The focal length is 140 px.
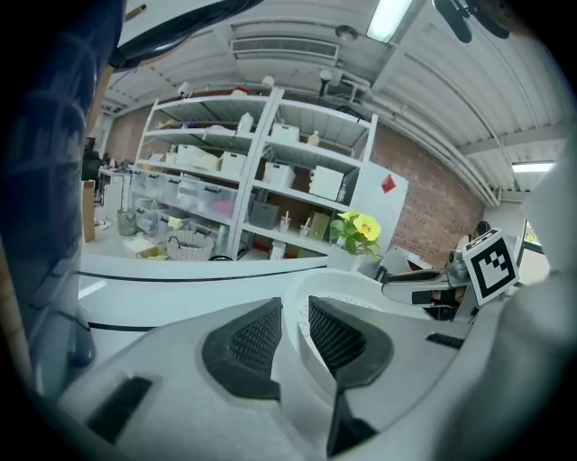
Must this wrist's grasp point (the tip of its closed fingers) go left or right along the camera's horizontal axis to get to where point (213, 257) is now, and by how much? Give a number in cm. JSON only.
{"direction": "left", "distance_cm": 76.4}

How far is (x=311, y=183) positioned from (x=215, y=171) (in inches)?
35.55

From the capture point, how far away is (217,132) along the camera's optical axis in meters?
1.021

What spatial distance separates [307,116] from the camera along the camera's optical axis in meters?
1.097

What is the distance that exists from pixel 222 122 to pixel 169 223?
1.519m

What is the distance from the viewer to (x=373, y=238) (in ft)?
0.768

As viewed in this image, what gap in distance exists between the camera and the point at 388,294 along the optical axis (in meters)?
0.167

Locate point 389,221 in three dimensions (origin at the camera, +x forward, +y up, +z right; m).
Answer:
(1.145, 0.085, 0.906)

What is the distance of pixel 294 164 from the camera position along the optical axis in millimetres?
1581

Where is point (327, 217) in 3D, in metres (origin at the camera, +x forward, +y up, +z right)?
(1.353, 0.136, 0.332)

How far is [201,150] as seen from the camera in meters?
1.133

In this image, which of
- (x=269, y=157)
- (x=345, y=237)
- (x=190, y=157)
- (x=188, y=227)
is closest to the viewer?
(x=345, y=237)

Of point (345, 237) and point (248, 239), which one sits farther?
point (248, 239)

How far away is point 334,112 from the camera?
942 millimetres

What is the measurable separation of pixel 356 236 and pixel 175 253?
1148 millimetres

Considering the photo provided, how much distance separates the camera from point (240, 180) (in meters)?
1.102

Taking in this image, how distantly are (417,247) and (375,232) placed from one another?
2372 mm

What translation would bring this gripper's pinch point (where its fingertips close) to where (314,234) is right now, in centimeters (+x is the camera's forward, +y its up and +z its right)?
(128.4, 1.4, 19.0)

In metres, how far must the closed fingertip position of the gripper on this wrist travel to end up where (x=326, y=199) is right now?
1.123

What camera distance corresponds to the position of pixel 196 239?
1.085m

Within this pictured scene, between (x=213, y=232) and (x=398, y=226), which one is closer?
(x=213, y=232)

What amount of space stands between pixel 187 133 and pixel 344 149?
1.855m

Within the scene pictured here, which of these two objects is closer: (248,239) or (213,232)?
(213,232)

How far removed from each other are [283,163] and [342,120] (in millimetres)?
839

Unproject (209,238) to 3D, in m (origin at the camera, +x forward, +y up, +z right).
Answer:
(1.076, -0.065, -0.751)

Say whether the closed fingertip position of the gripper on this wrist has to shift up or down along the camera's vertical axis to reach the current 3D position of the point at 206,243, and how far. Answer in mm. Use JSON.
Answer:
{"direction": "down", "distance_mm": 61}

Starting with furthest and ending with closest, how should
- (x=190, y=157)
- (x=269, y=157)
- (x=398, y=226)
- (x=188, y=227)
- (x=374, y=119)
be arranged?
(x=398, y=226), (x=269, y=157), (x=188, y=227), (x=190, y=157), (x=374, y=119)
